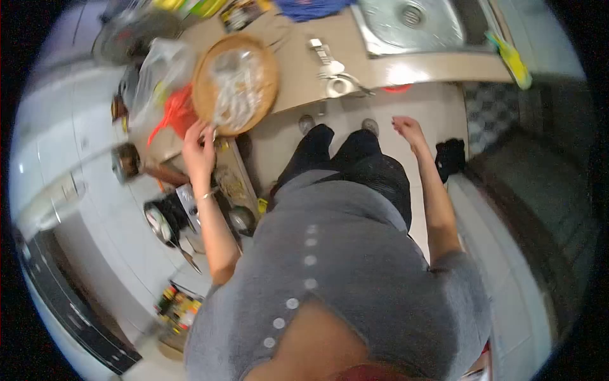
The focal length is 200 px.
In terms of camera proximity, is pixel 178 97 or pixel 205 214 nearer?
pixel 205 214

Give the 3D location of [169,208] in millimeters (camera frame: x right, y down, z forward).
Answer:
(-723, 133, 833)

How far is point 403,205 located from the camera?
1.223 ft

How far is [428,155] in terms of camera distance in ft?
1.305

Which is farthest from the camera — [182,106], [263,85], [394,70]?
[182,106]

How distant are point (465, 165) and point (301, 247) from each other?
136.2 centimetres

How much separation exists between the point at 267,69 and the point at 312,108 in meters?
0.801

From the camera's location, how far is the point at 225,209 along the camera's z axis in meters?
1.250

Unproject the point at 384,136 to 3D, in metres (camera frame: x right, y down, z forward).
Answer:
(0.489, -0.293, 1.148)

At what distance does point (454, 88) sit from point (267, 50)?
115.7 cm

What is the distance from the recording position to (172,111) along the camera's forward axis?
45.6cm

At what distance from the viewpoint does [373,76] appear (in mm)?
361

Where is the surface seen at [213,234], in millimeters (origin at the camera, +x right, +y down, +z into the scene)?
(-200, 108, 371)

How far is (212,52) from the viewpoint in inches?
15.26

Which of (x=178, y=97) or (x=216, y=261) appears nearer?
(x=216, y=261)

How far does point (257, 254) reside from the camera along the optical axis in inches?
8.20

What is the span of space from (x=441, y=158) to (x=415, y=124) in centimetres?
82.8

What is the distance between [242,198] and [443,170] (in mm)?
1381

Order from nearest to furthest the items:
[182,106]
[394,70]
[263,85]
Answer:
[394,70], [263,85], [182,106]

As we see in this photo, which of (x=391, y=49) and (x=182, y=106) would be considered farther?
(x=182, y=106)

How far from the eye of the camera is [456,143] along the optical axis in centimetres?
99.5

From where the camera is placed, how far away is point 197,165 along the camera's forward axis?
0.348 meters

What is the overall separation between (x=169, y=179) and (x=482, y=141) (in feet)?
6.328
